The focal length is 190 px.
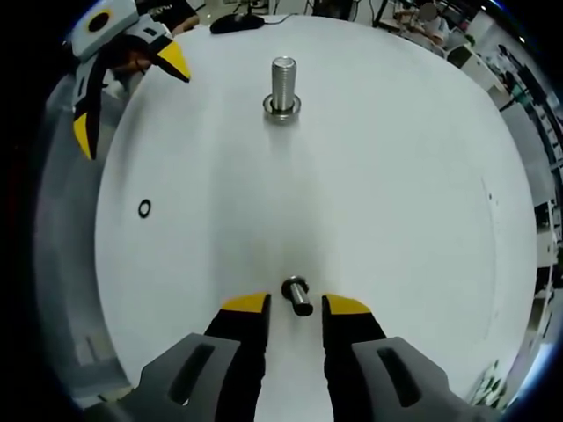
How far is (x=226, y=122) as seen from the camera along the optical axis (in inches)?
6.52

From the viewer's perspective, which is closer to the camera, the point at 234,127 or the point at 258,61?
the point at 234,127

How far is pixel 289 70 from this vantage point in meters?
0.107

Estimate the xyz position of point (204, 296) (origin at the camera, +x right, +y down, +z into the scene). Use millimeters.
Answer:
(-69, 68, 133)

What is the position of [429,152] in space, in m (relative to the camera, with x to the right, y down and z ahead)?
(0.174, -0.077, 0.172)

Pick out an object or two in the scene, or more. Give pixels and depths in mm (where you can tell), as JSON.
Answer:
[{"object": "small washer", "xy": [143, 207], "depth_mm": 145}, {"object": "small bolt", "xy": [298, 294]}, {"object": "large bolt", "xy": [283, 83], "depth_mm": 120}]

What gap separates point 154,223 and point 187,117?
12.1cm

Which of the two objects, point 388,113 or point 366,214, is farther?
point 388,113

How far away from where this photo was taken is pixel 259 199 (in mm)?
151

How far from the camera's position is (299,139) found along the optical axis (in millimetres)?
164

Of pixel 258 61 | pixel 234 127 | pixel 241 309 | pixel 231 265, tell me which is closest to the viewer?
pixel 241 309

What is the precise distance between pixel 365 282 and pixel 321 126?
0.151 m

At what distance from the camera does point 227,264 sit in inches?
5.50

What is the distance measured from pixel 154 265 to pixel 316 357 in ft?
0.547

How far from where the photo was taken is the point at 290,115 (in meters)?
0.152

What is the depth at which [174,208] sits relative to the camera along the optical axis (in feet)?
0.480

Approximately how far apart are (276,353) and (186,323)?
82 mm

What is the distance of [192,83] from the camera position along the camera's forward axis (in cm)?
18.0
